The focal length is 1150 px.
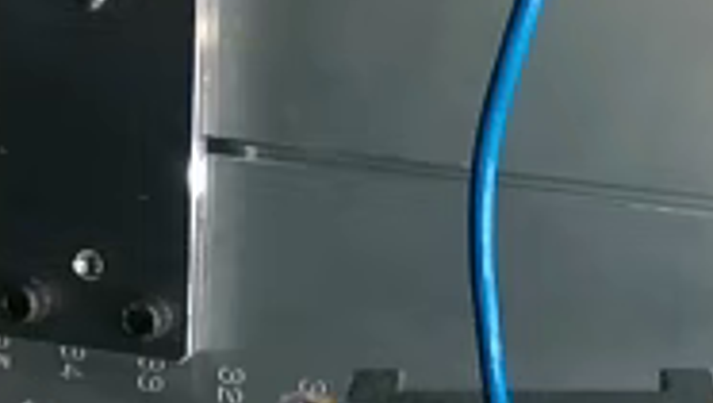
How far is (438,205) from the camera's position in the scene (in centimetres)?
25.2

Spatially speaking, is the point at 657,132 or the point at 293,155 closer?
the point at 657,132

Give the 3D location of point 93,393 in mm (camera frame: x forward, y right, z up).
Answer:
(285, -62, -46)

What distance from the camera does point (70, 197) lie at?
0.904 feet

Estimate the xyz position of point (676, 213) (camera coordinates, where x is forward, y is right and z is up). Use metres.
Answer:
(0.235, 0.067, -0.002)

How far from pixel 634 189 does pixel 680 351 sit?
0.036m

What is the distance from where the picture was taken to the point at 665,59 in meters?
0.232

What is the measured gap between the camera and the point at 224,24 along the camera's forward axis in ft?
0.861

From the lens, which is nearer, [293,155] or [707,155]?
[707,155]

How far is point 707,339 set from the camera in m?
0.236

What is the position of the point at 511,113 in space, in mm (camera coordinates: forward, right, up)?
(244, 33, 19)

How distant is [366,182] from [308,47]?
3.1 centimetres

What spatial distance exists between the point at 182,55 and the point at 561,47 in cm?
8.3

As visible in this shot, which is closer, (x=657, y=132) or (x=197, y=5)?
(x=657, y=132)

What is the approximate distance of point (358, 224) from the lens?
25.8 centimetres

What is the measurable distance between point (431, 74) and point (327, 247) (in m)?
0.045

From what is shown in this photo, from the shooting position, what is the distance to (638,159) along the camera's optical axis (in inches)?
9.31

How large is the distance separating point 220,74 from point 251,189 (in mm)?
26

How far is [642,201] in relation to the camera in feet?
0.778

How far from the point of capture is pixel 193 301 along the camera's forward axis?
0.270 metres

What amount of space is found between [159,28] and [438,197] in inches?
2.79
